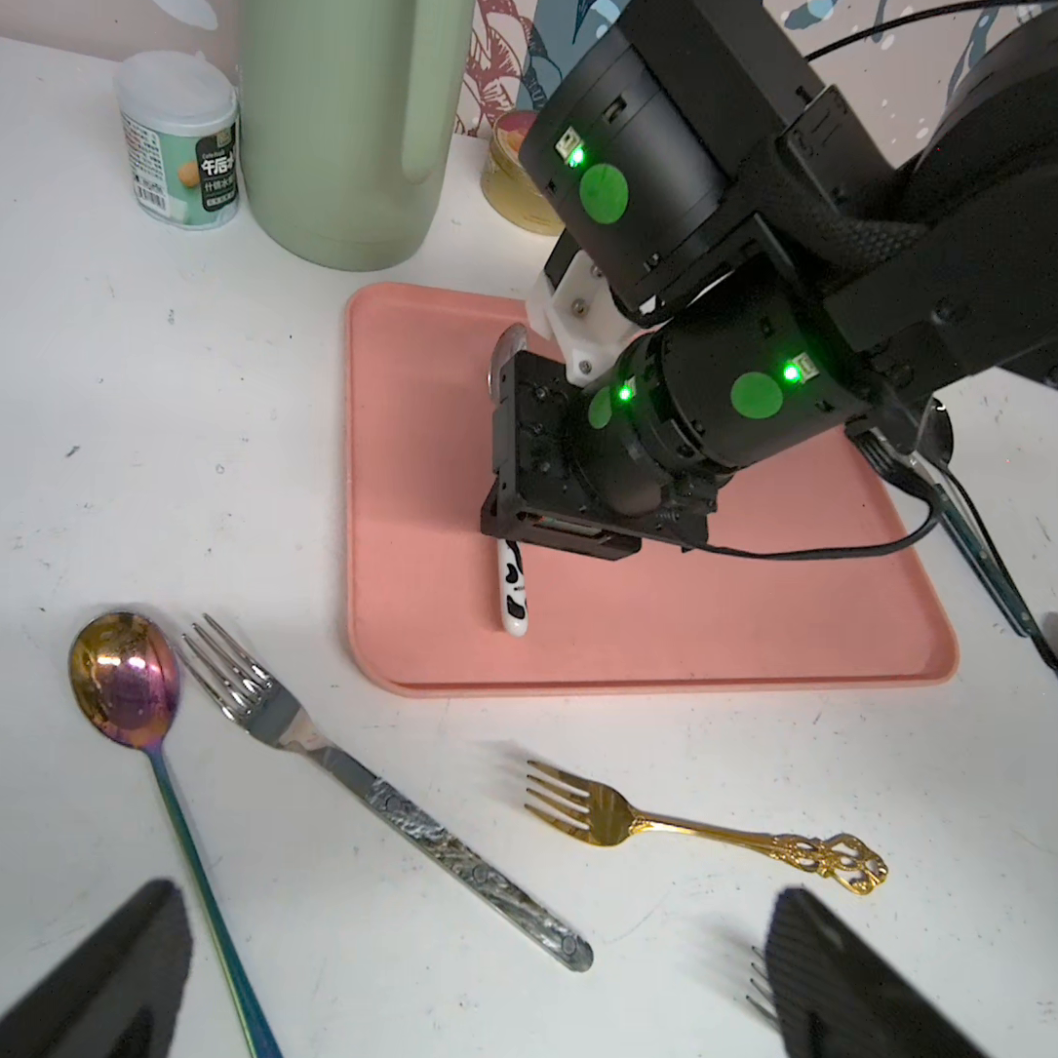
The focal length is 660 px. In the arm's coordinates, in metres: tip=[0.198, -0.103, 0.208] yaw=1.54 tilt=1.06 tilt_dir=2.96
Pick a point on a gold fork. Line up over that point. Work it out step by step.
Gold fork: pixel (596, 818)
Spot straight below the gripper: (348, 962)
Gap right in the image ~ 0.108 m
Gap up in the image ~ 0.055 m
Image right, in the arm's axes = (cos(yaw), sin(yaw)) = (cos(1.54), sin(1.54)) = (0.031, 1.000)
Image up, in the arm's axes = (-sin(yaw), cos(yaw)) = (-1.000, 0.031)
Move = gap right * image right + gap up * image up = 0.108 * (0.031, 1.000) + 0.055 * (-1.000, 0.031) = (-0.052, 0.110) m
Goal = tip + move = (0.198, -0.103) + (-0.052, 0.110) = (0.146, 0.007) m
Length of the move = sqrt((-0.052)**2 + 0.110**2) = 0.122 m
Lined up to begin with (within 0.02 m)? 0.122 >= 0.02, so no
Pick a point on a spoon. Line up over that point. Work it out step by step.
Spoon: pixel (121, 664)
Spot straight below the gripper: (348, 962)
Gap right in the image ~ -0.106 m
Gap up in the image ~ 0.096 m
Image right, in the arm's axes = (cos(yaw), sin(yaw)) = (cos(1.54), sin(1.54)) = (0.031, 1.000)
Image up, in the arm's axes = (-sin(yaw), cos(yaw)) = (-1.000, 0.031)
Move = gap right * image right + gap up * image up = -0.106 * (0.031, 1.000) + 0.096 * (-1.000, 0.031) = (-0.099, -0.103) m
Goal = tip + move = (0.198, -0.103) + (-0.099, -0.103) = (0.099, -0.206) m
Length of the move = sqrt((-0.099)**2 + (-0.103)**2) = 0.143 m
Lined up to begin with (within 0.02 m)? 0.143 >= 0.02, so no
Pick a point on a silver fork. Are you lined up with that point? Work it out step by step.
Silver fork: pixel (252, 696)
Spot straight below the gripper: (348, 962)
Gap right in the image ~ -0.055 m
Gap up in the image ~ 0.095 m
Image right, in the arm's axes = (cos(yaw), sin(yaw)) = (cos(1.54), sin(1.54)) = (0.031, 1.000)
Image up, in the arm's axes = (-sin(yaw), cos(yaw)) = (-1.000, 0.031)
Move = gap right * image right + gap up * image up = -0.055 * (0.031, 1.000) + 0.095 * (-1.000, 0.031) = (-0.097, -0.052) m
Goal = tip + move = (0.198, -0.103) + (-0.097, -0.052) = (0.101, -0.155) m
Length of the move = sqrt((-0.097)**2 + (-0.052)**2) = 0.110 m
Lined up (within 0.02 m)? 0.110 >= 0.02, so no
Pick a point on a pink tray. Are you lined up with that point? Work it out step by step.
Pink tray: pixel (667, 619)
Spot straight below the gripper: (348, 962)
Gap right in the image ~ 0.163 m
Gap up in the image ~ 0.159 m
Image right, in the arm's axes = (cos(yaw), sin(yaw)) = (cos(1.54), sin(1.54)) = (0.031, 1.000)
Image up, in the arm's axes = (-sin(yaw), cos(yaw)) = (-1.000, 0.031)
Move = gap right * image right + gap up * image up = 0.163 * (0.031, 1.000) + 0.159 * (-1.000, 0.031) = (-0.154, 0.168) m
Goal = tip + move = (0.198, -0.103) + (-0.154, 0.168) = (0.044, 0.065) m
Length of the move = sqrt((-0.154)**2 + 0.168**2) = 0.228 m
Lined up (within 0.02 m)? 0.228 >= 0.02, so no
